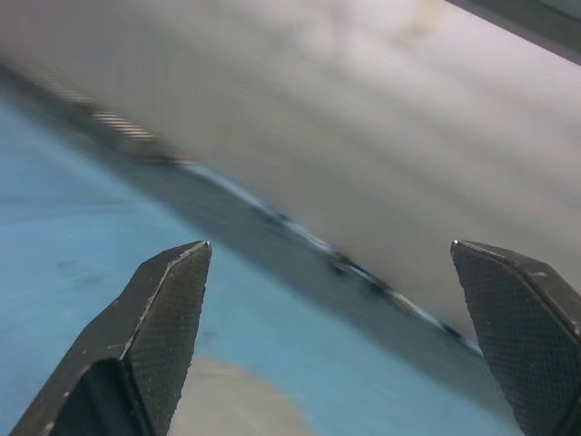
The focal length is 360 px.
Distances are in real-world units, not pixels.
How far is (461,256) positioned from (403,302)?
22.33 inches

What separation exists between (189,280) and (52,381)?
0.037 meters

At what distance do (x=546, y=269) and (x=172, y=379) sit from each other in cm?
8.3

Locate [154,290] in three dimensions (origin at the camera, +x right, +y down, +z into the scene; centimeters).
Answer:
(-2.7, 1.4, 7.0)

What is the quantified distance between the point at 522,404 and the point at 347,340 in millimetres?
325

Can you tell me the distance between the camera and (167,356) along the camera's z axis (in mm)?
74

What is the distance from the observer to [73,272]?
24.8 cm

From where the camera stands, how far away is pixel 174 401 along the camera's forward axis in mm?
79

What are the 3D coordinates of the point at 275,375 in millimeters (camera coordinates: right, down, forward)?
(-13, 114, 261)

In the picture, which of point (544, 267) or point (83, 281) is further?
point (83, 281)

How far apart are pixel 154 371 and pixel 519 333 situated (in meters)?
0.074

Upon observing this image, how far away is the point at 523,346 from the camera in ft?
0.238

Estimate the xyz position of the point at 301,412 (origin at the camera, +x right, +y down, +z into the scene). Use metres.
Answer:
(0.006, 0.129, 0.238)

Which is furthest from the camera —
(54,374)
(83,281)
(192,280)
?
(83,281)

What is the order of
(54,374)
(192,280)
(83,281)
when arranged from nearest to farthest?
(54,374) < (192,280) < (83,281)

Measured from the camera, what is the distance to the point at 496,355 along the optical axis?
8.3cm

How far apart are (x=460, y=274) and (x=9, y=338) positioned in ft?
0.682

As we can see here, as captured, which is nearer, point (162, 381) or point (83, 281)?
point (162, 381)

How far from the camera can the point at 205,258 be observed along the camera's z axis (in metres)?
0.101

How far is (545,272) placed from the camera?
7.3cm

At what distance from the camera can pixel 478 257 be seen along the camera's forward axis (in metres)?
0.090

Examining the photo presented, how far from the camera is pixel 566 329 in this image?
6.2cm
